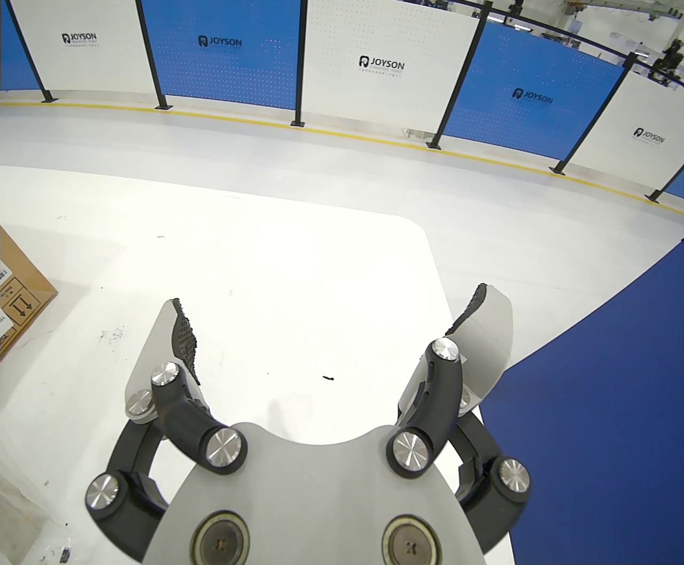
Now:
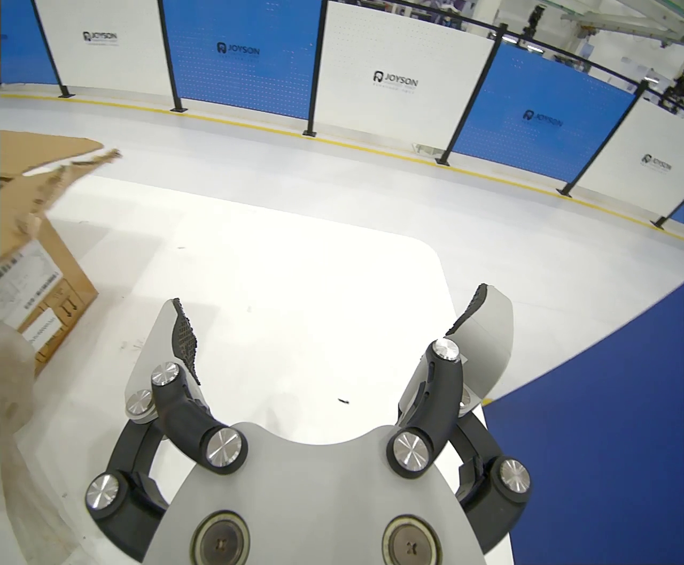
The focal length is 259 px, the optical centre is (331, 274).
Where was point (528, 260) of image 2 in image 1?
[523, 240]
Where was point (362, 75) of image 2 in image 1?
[347, 60]
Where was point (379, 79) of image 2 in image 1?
[365, 64]
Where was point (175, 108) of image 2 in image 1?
[160, 105]
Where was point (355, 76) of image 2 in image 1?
[340, 62]
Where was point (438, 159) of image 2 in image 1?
[429, 143]
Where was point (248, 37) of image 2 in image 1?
[228, 28]
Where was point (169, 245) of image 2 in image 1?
[145, 235]
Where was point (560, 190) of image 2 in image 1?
[553, 168]
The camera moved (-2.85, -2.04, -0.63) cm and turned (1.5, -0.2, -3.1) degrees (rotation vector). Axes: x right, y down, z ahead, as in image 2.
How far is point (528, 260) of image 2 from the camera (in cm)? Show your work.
Same point in image 1: (523, 240)
Lens distortion: too large to triangulate
Estimated depth ≈ 170.0 cm
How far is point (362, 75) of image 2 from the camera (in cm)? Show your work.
Same point in image 1: (347, 60)
Lens distortion: too large to triangulate
Estimated depth ≈ 218.3 cm
